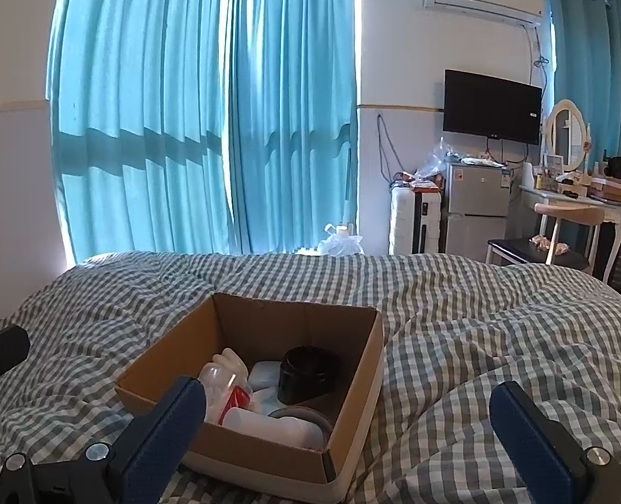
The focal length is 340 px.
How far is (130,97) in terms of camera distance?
4.078ft

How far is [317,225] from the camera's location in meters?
2.56

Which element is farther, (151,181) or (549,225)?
(549,225)

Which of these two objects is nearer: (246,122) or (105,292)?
(105,292)

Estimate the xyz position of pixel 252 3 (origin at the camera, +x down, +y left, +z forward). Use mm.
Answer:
(-1874, 490, 2056)

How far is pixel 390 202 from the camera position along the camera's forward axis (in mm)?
2238

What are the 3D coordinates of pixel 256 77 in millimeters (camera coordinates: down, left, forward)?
(-1267, 417, 2244)

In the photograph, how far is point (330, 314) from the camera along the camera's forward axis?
0.37 metres

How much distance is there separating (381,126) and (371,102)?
186mm

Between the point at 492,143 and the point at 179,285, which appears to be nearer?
the point at 179,285

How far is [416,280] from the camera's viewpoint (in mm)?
603

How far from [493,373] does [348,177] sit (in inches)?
86.02

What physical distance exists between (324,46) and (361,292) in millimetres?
2182

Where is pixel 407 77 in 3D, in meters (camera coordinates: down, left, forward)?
(-1.196, -0.619, 2.049)

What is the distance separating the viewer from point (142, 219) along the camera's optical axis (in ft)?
4.71

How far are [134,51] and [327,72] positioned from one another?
1409mm

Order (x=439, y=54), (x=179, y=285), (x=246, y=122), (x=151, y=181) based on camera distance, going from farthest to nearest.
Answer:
(x=246, y=122), (x=439, y=54), (x=151, y=181), (x=179, y=285)

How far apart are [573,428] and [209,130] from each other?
2.29 m

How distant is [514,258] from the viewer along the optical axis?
1.46 m

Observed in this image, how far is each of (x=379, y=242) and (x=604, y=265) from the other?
174.3 cm

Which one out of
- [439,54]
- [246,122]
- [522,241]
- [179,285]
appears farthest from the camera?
[246,122]

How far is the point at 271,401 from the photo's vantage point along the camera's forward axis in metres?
0.35

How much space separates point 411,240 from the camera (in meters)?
1.96
